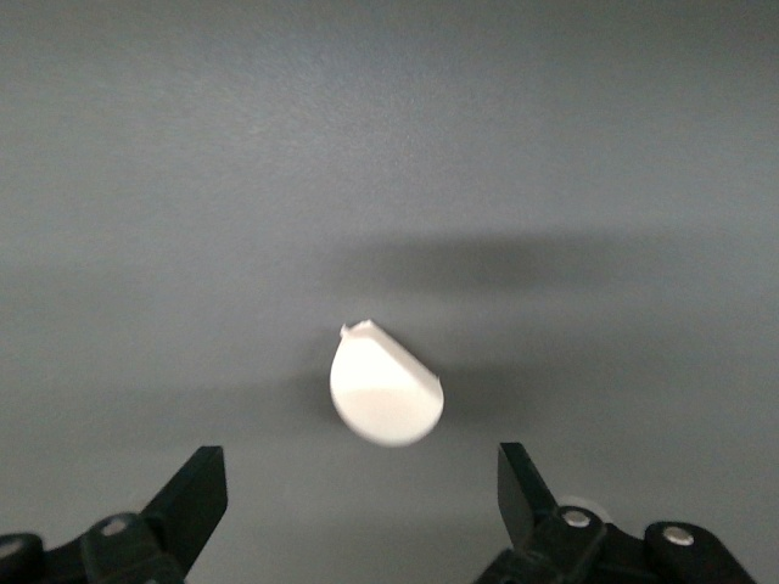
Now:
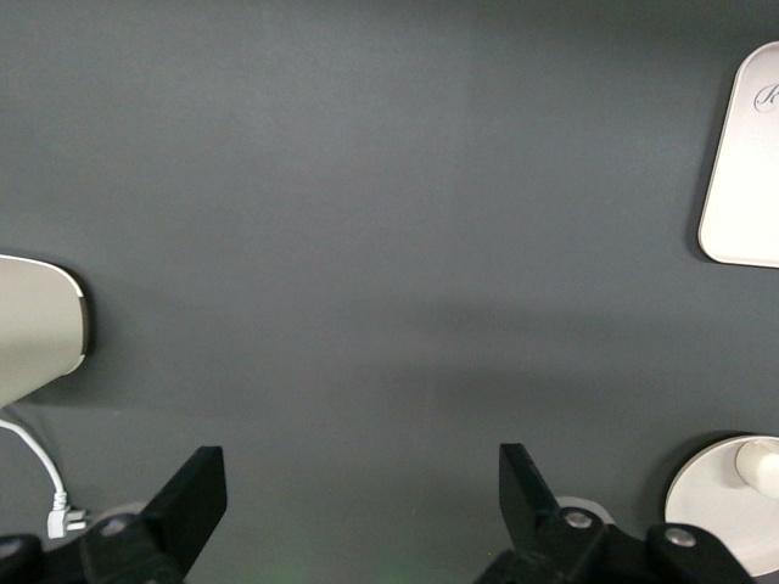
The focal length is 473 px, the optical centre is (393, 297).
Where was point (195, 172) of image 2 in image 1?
[58, 384]
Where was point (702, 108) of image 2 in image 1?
out of view
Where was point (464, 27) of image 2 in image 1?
[520, 60]
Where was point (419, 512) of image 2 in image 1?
out of view
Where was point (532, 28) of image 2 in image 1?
[656, 44]
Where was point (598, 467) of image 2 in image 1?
out of view
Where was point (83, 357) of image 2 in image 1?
out of view
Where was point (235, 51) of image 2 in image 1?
[87, 167]
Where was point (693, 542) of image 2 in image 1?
on the gripper
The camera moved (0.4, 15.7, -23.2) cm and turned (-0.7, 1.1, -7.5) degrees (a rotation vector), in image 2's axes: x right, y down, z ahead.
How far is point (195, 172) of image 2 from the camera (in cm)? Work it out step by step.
Match in image 1: (58, 384)
Lens distortion: small
Without the rotation = (58, 384) rotated by (0.7, -1.1, 7.5) degrees = (36, 334)
Shift in y = 334 - 172 = 162 px
Pixels from centre = 334 - 297 = 37 px
Depth = (focal length * move down - pixels from centre * move ahead) / shift = (473 * 15.7 - 37 * (-23.2)) / 162 = (7426.1 - (-858.4)) / 162 = 8284.5 / 162 = 51.1 cm
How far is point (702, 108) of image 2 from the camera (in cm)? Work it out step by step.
Match in image 1: out of view, so can't triangulate
Estimated depth: about 48.2 cm
